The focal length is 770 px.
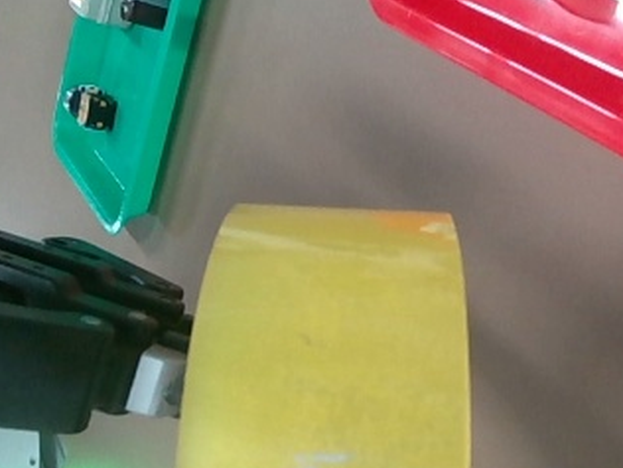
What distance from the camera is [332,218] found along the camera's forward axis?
0.18m

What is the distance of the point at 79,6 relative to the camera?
78.1 cm

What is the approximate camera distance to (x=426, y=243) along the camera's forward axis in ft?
0.55

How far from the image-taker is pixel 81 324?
0.712 feet

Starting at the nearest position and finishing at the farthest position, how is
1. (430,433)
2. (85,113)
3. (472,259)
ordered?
(430,433) → (472,259) → (85,113)

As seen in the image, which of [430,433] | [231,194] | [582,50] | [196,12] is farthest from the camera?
[196,12]

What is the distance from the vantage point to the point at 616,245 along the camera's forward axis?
0.31 meters

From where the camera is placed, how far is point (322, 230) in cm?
17.5

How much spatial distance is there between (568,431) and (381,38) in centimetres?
25.7

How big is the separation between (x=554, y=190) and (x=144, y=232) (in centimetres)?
48.0

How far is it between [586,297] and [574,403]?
4.7cm

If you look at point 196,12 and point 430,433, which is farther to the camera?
point 196,12

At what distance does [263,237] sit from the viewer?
17.3cm

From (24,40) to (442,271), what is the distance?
44.71 inches

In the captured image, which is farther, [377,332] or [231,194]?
[231,194]

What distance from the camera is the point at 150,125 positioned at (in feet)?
2.29

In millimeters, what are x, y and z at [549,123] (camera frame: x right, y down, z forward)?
(112, -52, 351)

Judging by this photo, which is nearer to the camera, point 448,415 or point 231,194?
point 448,415

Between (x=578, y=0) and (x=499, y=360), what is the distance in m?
0.17

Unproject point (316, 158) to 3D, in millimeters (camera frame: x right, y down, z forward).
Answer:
(4, -49, 510)

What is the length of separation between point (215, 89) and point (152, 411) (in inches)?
17.77

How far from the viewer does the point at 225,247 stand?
171 mm

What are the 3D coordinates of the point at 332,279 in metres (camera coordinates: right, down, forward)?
(0.005, 0.010, 0.161)
